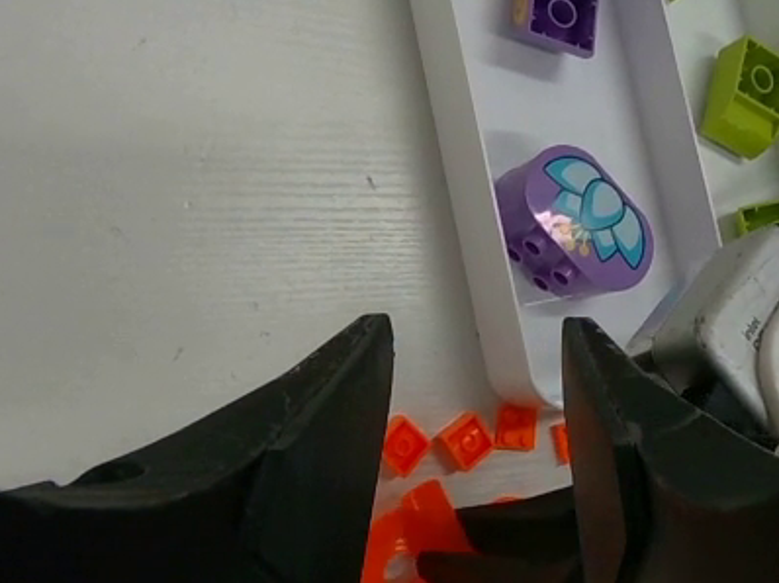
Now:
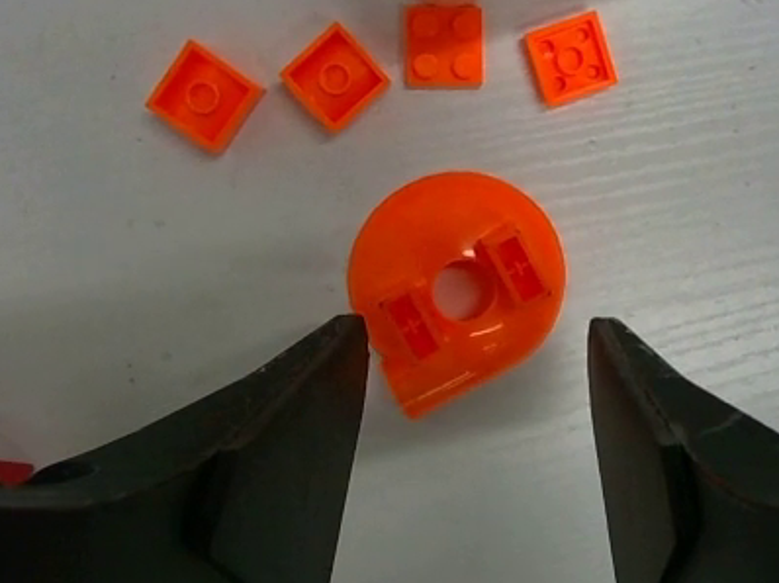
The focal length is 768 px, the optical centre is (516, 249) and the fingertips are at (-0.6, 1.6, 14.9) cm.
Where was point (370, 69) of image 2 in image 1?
[485, 437]
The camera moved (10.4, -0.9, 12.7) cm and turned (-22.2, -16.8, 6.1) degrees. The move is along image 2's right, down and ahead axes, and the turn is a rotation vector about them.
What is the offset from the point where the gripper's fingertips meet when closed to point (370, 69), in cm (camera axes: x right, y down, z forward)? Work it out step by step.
Match in image 1: (485, 437)
Lens distortion: small
Without the rotation = (485, 437) rotated by (22.2, 16.8, -6.1) degrees = (720, 124)
Disparity in x = 720 − 370 = 350 px
Pixels from centre = 720 − 516 = 204 px
Depth = (focal length × move right − pixels from centre × move ahead) / disparity = (768 × 10.4 − 204 × 12.7) / 350 = (7987.2 − 2590.8) / 350 = 5396.4 / 350 = 15.4 cm
Right of the camera = (x − centre x) × depth / focal length = (370 − 516) × 15.4 / 768 = -2.9 cm
Down from the camera = (y − centre y) × depth / focal length = (69 − 249) × 15.4 / 768 = -3.6 cm
From the fingertips = (right, down, depth) − fingertips = (-2.9, -3.6, 15.4) − (-0.6, 1.6, 14.9) = (-2.3, -5.2, 0.5) cm
Between the fingers? no
